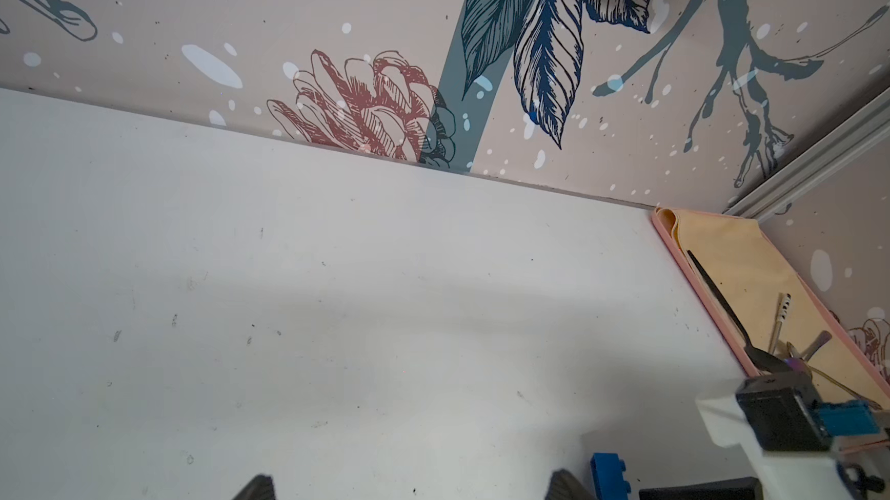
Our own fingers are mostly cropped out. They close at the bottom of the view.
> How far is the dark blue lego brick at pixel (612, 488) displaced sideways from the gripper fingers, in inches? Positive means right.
7.0
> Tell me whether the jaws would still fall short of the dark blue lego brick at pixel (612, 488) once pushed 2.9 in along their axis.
yes
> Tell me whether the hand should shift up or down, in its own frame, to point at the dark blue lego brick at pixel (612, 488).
down
